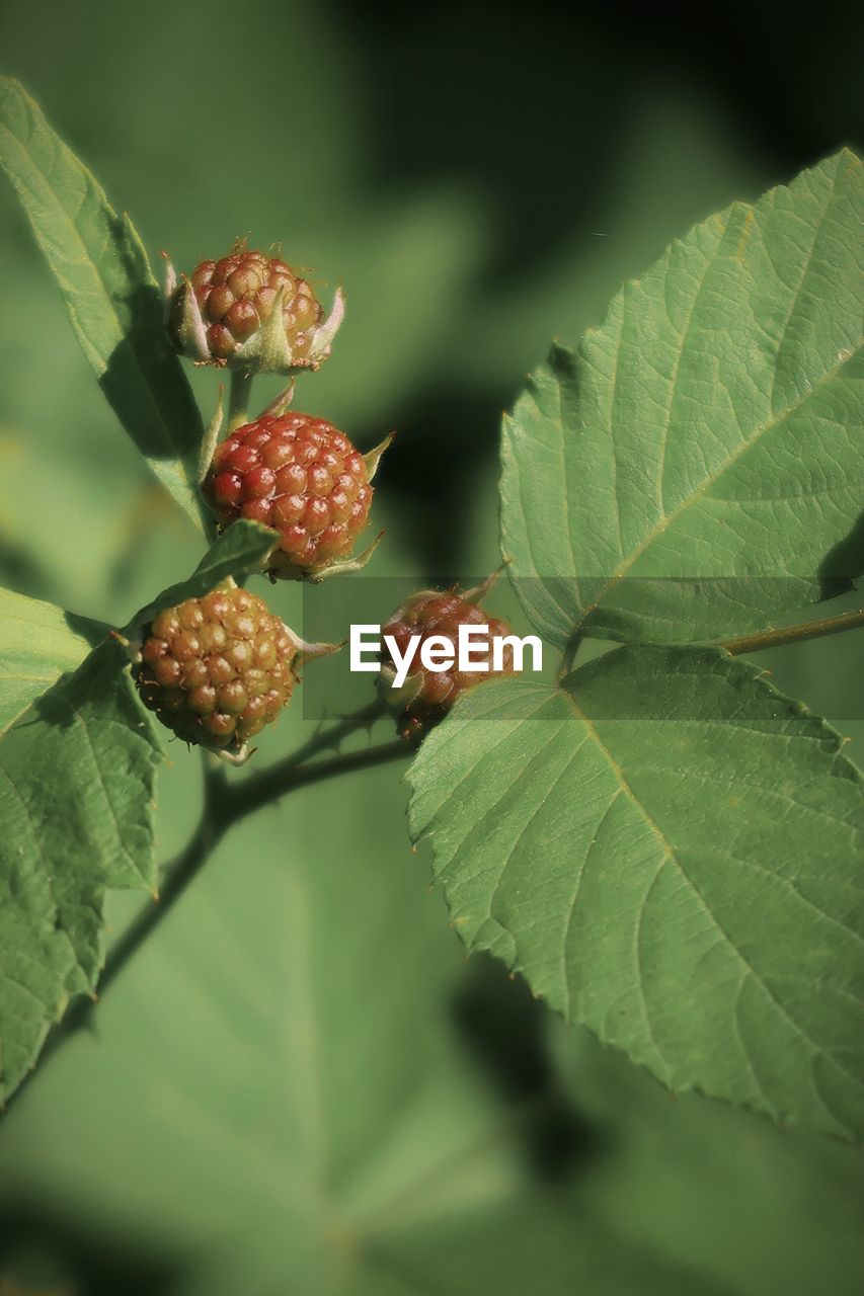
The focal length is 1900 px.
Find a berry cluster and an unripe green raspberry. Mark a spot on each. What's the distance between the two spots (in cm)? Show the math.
Berry cluster: pixel (304, 512), depth ≈ 16.1 cm
Unripe green raspberry: pixel (249, 315), depth ≈ 16.5 cm
Difference in the image plane ≈ 1.8 cm
Depth difference = 16.5 - 16.1 = 0.4 cm
Distance = sqrt(difference in the image plane^2 + depth difference^2) = sqrt(1.8^2 + 0.4^2) = 1.8 cm
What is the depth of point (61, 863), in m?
0.143
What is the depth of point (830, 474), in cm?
16.2
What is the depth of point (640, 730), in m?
0.154
